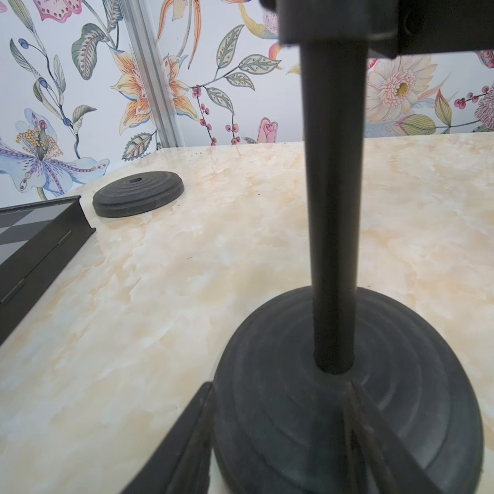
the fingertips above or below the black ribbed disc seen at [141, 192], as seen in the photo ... Below
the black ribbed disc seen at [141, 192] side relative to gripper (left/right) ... Left
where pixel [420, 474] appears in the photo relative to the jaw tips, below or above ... Below
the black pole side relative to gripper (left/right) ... Right
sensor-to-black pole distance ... 5.8 cm
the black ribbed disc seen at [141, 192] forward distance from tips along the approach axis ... 26.3 cm
